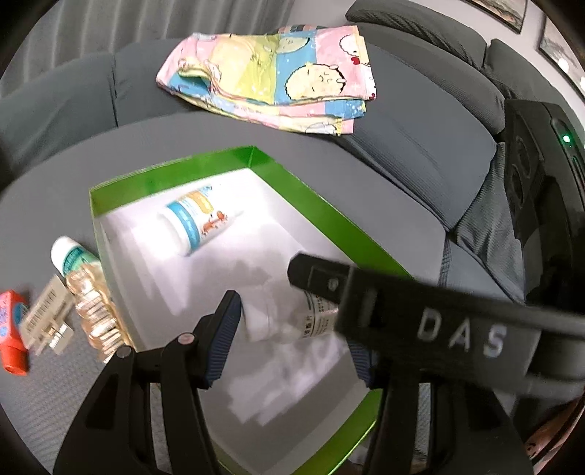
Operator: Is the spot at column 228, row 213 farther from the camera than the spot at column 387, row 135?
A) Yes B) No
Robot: B
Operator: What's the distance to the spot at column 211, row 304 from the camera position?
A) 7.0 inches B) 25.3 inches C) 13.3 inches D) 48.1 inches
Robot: A
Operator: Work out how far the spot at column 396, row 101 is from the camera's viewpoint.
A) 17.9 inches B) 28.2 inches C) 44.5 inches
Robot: A
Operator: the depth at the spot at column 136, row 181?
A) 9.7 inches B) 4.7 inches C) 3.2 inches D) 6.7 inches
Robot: D
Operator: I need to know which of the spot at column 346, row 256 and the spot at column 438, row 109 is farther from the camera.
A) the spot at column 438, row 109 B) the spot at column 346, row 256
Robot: A
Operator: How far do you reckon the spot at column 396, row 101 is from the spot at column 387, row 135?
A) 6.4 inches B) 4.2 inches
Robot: B
